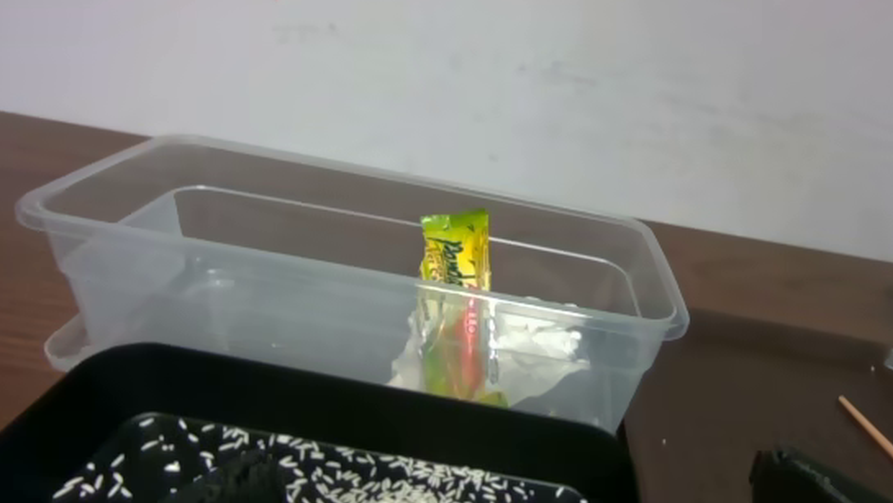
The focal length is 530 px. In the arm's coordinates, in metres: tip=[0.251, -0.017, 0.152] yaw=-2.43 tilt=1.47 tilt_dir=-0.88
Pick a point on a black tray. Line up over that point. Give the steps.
Black tray: at (141, 379)
Going straight down, the gripper lands: below the picture
Offset right in the picture ≈ -0.160 m
Offset up in the picture ≈ 0.136 m
Picture right, in the arm's axes = (cos(yaw), sin(yaw)) = (cos(-2.43), sin(-2.43)) = (-0.757, -0.653)
Picture up, in the arm's axes = (-sin(yaw), cos(yaw)) = (0.653, -0.757)
Move = offset right · picture right + offset up · picture up = -0.160 · (-0.757, -0.653) + 0.136 · (0.653, -0.757) = (0.210, 0.002) m
New position = tip + move = (0.251, -0.017) + (0.210, 0.002) = (0.461, -0.015) m
Length of the move = √(0.210² + 0.002²) = 0.210 m
Lined up already (within 0.02 m)? 0.210 ≥ 0.02, so no
